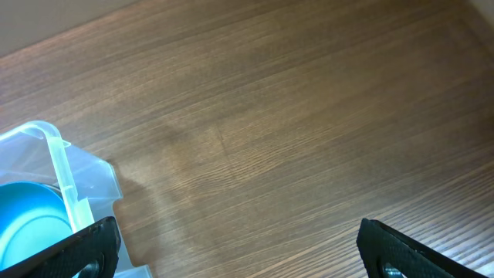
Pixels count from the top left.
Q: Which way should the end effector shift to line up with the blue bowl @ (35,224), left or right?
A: left
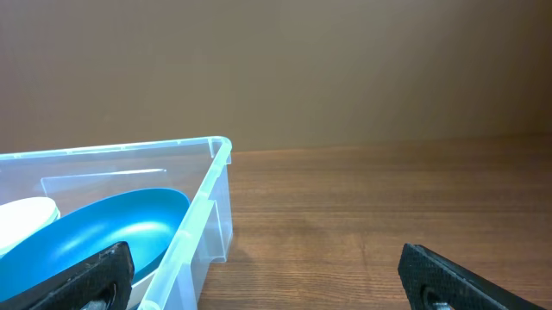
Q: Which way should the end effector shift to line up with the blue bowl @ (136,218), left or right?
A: left
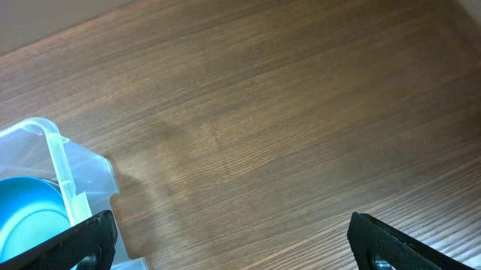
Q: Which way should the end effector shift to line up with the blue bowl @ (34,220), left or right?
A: left
